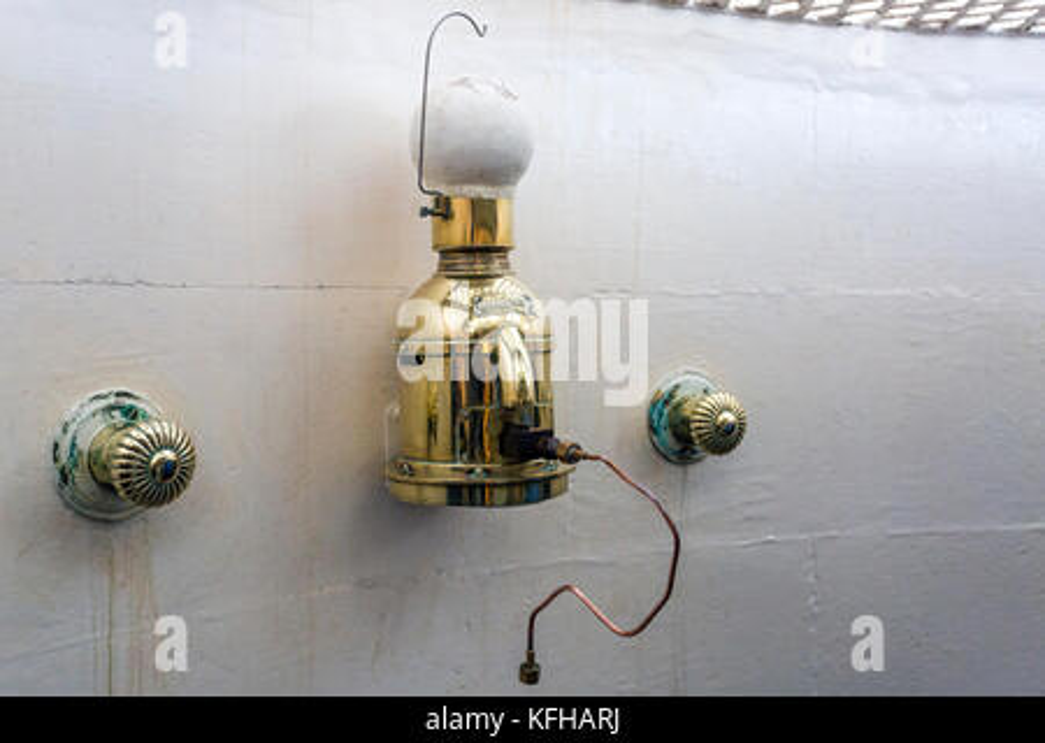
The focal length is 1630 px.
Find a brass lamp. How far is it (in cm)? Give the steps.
Location: (474, 316)
Edges: (470, 19), (474, 502)
Apparent size = √((474 - 470)² + (502 - 19)²) = 483 px
Actual size ≈ 31.8 cm
Distance from the camera = focal length · actual size / apparent size = 1630 · 31.8 / 483 = 107.3 cm
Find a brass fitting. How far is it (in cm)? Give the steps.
Location: (470, 224)
Edges: (433, 221), (509, 226)
Apparent size = √((509 - 433)² + (226 - 221)²) = 76 px
Actual size ≈ 5.1 cm
Distance from the camera = focal length · actual size / apparent size = 1630 · 5.1 / 76 = 109.4 cm
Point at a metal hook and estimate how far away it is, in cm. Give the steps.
Location: (426, 110)
Edges: (421, 214), (451, 12)
Apparent size = √((451 - 421)² + (214 - 12)²) = 204 px
Actual size ≈ 13.6 cm
Distance from the camera = focal length · actual size / apparent size = 1630 · 13.6 / 204 = 108.7 cm
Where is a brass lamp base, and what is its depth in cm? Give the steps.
Location: (477, 484)
Edges: (388, 484), (567, 484)
Apparent size = 567 - 388 = 179 px
Actual size ≈ 11.7 cm
Distance from the camera = focal length · actual size / apparent size = 1630 · 11.7 / 179 = 106.5 cm
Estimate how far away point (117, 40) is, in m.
1.02
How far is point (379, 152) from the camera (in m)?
1.13
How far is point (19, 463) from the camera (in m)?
1.00
